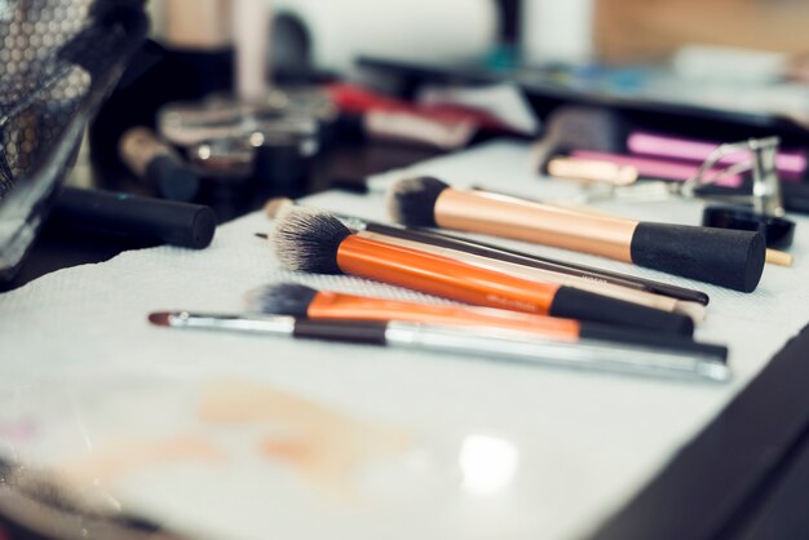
Question: Need the farther of the makeup brush near (459, 342) and the black brush handle near (539, 261) from the camera.
Answer: I think the black brush handle.

Question: Tell me the actual length of the makeup brush near (459, 342). (Unit: centimeters) Round it.
Answer: around 16 cm

